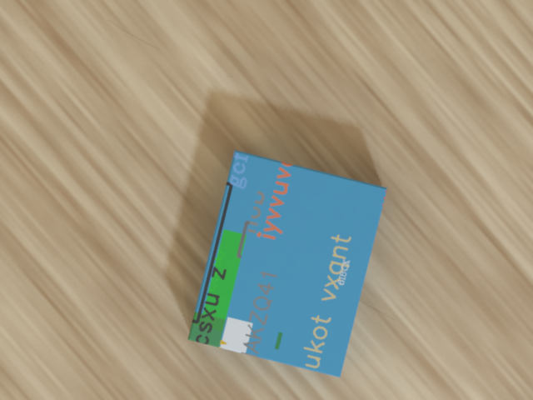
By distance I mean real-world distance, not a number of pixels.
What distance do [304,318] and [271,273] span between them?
2.5 cm

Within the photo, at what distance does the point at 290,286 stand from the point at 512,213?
0.362 feet

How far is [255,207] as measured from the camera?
63.9cm

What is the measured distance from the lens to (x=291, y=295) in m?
0.640

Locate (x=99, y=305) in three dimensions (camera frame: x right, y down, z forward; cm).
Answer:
(-7.7, 4.8, 66.6)

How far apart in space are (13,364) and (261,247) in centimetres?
12.9

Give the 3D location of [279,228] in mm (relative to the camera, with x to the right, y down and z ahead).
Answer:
(6, 13, 639)

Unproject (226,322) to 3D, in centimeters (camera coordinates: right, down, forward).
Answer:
(-1.8, 5.4, 64.0)

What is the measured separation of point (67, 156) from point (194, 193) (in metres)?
0.061

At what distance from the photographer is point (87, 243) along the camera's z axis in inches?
26.20

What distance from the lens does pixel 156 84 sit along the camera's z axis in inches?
26.17

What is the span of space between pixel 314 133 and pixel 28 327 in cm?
15.9

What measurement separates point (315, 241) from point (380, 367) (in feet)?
0.236

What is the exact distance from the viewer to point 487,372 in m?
0.666

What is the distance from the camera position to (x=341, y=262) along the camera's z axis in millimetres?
640

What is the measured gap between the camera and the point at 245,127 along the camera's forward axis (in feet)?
2.182

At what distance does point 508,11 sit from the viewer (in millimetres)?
664

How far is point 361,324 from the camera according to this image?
66.6 centimetres
